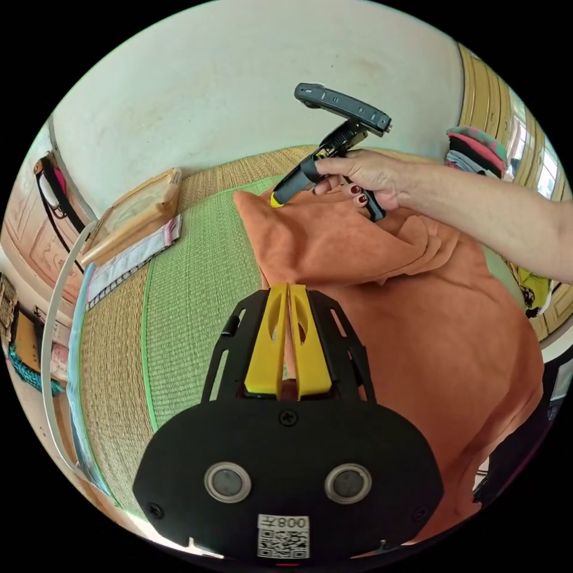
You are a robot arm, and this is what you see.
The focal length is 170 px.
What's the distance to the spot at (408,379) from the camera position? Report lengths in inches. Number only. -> 6.9
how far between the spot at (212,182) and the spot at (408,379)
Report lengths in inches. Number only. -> 27.1
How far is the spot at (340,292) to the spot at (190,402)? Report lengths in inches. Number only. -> 10.5
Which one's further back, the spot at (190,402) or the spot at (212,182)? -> spot at (212,182)
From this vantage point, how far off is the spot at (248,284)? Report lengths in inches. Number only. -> 10.3
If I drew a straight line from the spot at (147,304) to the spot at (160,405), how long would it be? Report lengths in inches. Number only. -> 7.2
